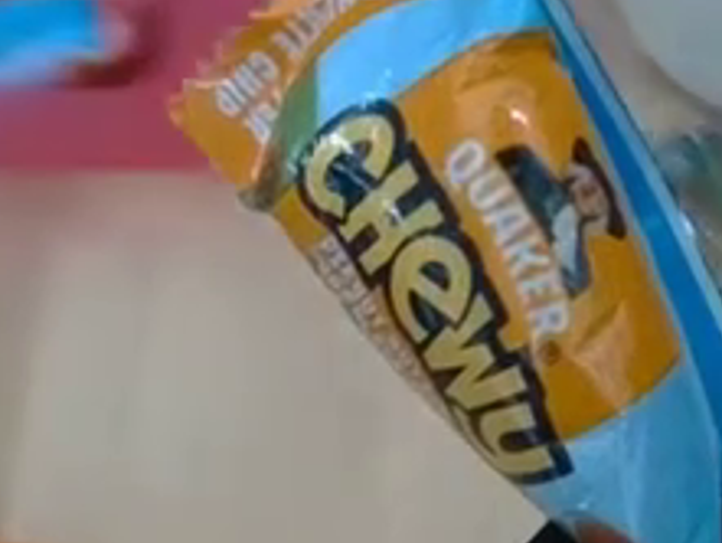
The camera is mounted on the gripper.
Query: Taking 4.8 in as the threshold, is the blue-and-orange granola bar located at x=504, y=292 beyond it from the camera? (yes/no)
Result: No.
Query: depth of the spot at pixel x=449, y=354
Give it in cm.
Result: 8.2
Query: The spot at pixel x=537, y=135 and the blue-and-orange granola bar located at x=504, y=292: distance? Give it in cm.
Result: 1.2
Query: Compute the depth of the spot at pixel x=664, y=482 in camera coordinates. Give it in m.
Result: 0.080
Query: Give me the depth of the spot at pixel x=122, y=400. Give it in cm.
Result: 39.5
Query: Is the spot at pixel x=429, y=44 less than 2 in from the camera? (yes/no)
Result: No.
